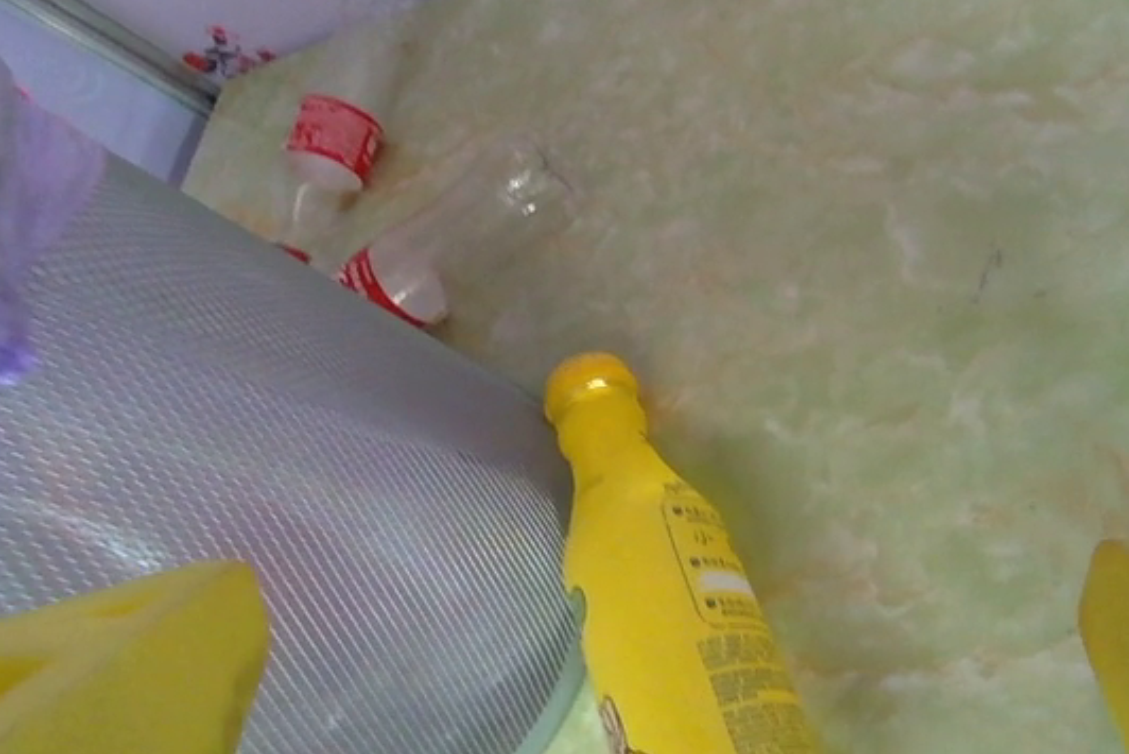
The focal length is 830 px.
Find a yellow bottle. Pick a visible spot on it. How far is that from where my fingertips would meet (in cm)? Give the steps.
Where the fingertips would meet: pixel (670, 591), depth ≈ 9.3 cm
Yellow bottle: pixel (680, 606), depth ≈ 27.7 cm
Forward = object depth − fingertip depth = 27.7 − 9.3 = 18.4 cm
Right of the fingertips ≈ 0.7 cm
Down from the fingertips ≈ 7.8 cm
Straight-line distance = √(forward² + right² + down²) = √(18.4² + 0.7² + 7.8²) = 20.0 cm
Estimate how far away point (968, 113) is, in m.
0.372
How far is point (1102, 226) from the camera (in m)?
0.320
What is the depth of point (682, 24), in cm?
50.2
